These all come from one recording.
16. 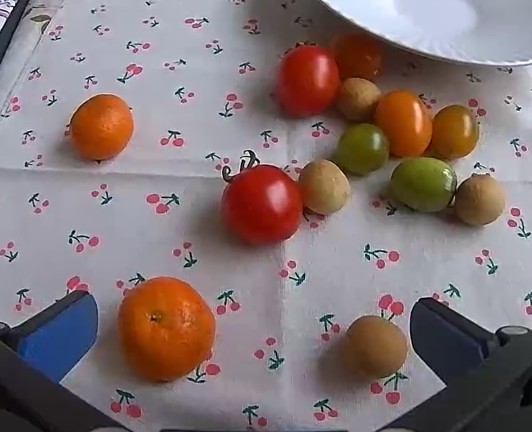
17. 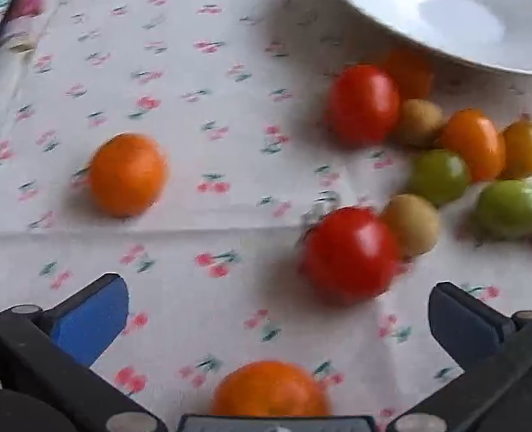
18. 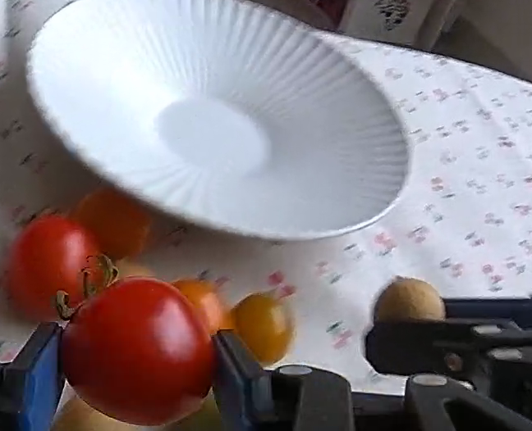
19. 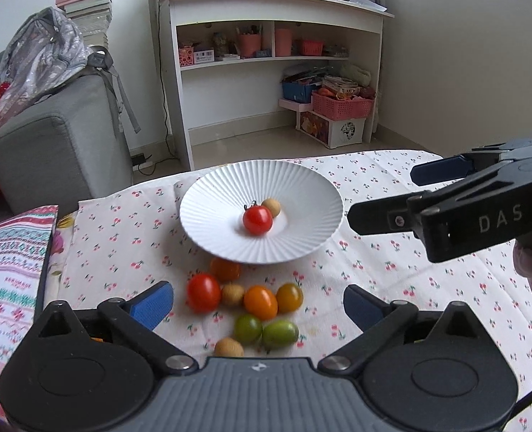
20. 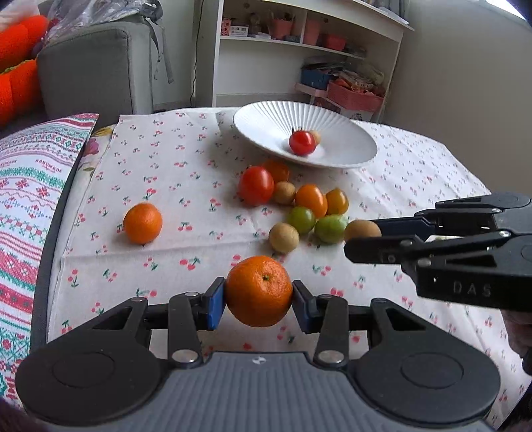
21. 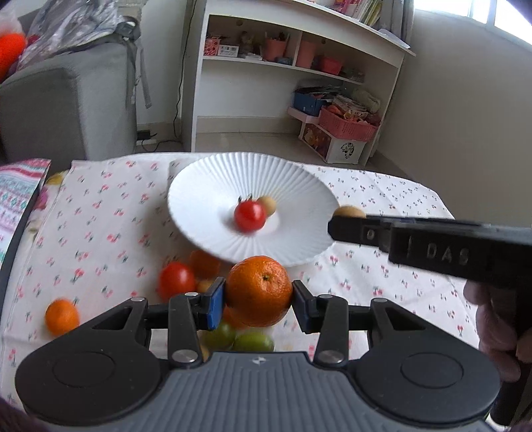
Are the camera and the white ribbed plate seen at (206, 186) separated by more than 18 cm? Yep.
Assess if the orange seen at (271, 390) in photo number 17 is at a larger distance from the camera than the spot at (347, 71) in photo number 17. Nope.
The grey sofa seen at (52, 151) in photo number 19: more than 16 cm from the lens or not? Yep.
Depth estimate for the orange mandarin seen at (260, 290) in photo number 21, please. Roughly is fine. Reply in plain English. 13 cm from the camera.
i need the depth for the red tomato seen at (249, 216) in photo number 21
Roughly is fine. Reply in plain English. The red tomato seen at (249, 216) in photo number 21 sits about 29 cm away.
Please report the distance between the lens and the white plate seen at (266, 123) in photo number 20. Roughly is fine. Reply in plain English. About 37 cm.
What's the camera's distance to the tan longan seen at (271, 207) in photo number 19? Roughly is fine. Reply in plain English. I'd say 36 cm.
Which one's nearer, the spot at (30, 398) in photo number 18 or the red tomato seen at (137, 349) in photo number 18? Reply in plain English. It's the spot at (30, 398) in photo number 18.
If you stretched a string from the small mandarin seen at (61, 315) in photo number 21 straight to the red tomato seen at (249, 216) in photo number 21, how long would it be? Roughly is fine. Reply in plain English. The distance is about 23 cm.
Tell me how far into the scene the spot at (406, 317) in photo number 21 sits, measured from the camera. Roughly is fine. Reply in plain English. Maybe 8 cm.
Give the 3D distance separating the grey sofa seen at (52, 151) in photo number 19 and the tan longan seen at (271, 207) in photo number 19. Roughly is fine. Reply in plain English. Approximately 37 cm.
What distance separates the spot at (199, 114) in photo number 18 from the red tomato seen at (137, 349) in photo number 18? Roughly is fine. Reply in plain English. roughly 25 cm
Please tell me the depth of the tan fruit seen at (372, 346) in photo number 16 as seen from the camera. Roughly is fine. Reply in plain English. Approximately 20 cm.
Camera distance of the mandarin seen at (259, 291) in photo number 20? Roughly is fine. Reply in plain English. I'd say 13 cm.
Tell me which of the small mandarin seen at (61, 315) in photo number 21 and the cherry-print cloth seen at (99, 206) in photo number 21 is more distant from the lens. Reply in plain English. That would be the cherry-print cloth.
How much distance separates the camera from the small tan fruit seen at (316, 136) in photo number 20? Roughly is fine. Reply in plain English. Roughly 35 cm.
